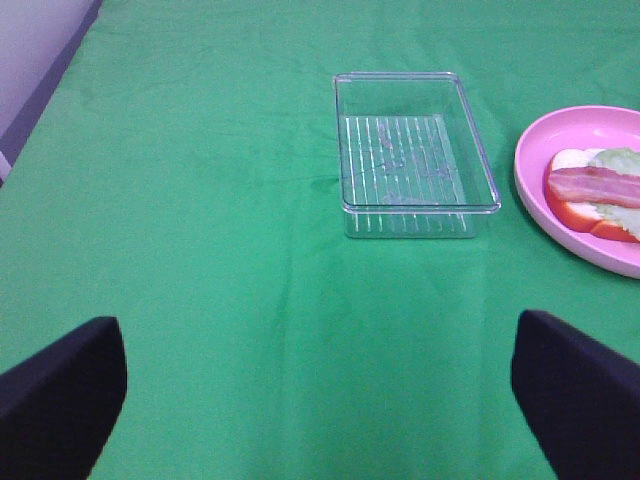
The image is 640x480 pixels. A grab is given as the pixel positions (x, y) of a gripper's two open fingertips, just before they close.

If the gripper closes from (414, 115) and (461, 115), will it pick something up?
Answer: No

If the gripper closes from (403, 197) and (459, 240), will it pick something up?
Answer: No

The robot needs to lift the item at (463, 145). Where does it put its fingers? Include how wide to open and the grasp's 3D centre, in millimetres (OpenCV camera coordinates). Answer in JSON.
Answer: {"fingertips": [[441, 157], [495, 161]], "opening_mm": 52, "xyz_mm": [148, -57, 486]}

